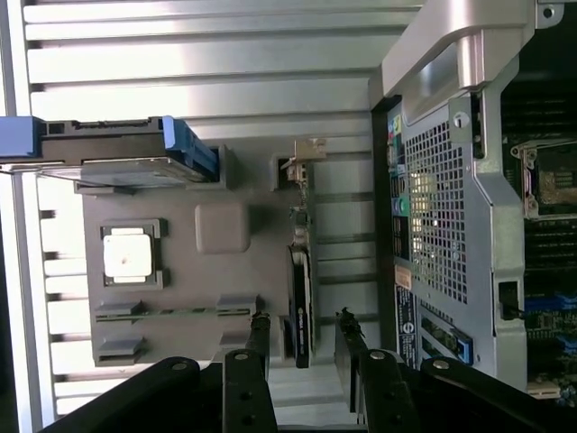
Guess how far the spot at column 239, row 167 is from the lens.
33.4 cm
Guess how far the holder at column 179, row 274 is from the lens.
33.4 cm
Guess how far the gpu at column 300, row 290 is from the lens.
26.3 cm
